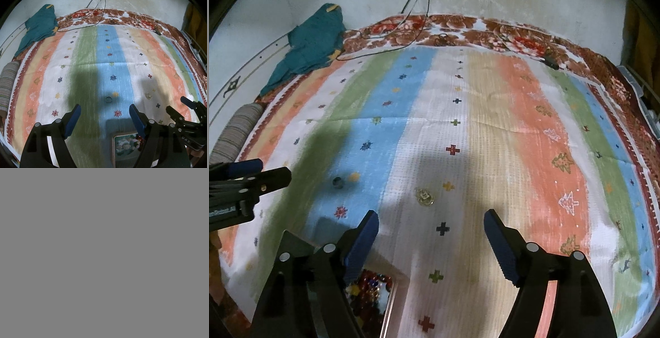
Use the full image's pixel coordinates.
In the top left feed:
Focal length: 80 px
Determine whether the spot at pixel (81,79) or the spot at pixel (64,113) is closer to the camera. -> The spot at pixel (64,113), I think.
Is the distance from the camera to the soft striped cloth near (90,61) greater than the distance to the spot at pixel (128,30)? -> nope
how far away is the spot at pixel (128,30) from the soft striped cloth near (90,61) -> 392 mm
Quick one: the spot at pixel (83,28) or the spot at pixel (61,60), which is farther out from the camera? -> The spot at pixel (83,28) sits farther back.
